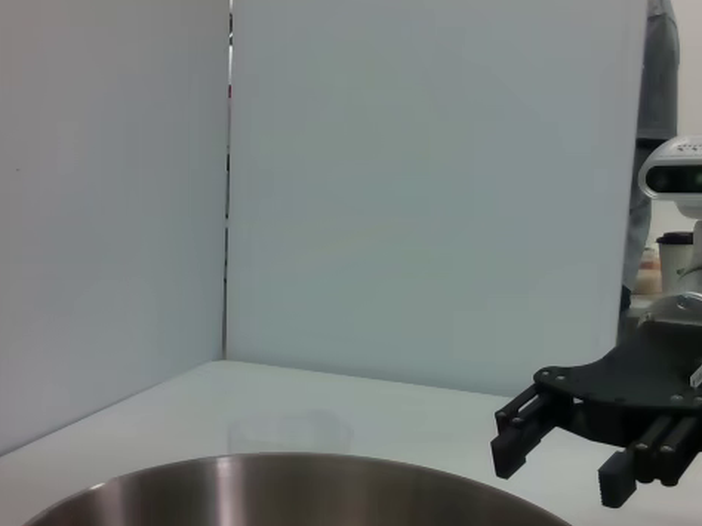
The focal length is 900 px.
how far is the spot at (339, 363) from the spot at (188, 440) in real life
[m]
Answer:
0.25 metres.
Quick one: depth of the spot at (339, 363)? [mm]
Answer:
915 millimetres.
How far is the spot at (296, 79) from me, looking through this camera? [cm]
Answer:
89 centimetres.
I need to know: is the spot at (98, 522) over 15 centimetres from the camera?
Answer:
Yes.
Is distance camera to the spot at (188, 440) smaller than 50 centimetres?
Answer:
No.
